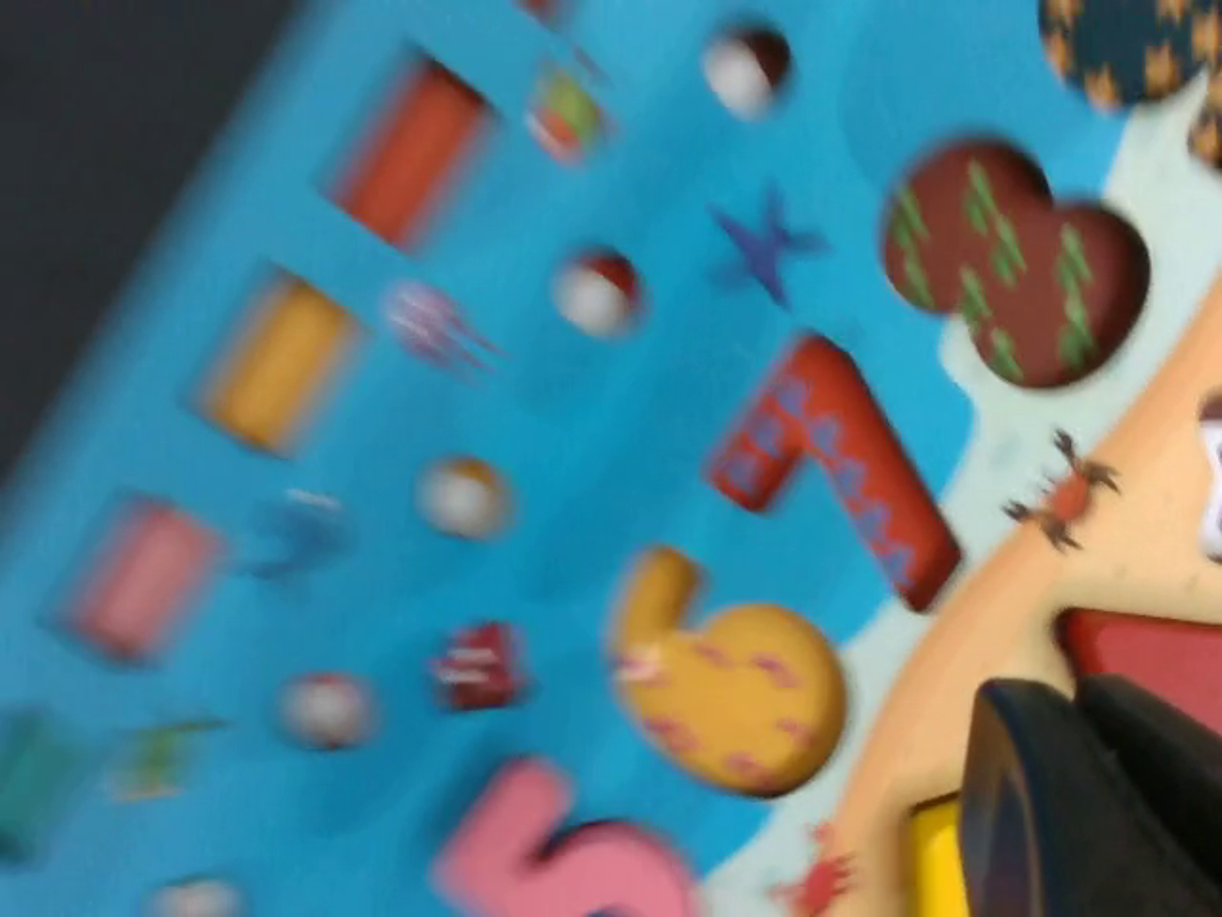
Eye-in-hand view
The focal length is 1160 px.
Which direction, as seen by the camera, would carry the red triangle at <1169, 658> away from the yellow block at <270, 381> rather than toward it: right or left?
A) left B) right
B) right
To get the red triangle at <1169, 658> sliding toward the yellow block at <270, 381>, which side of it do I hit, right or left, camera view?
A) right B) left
A) right
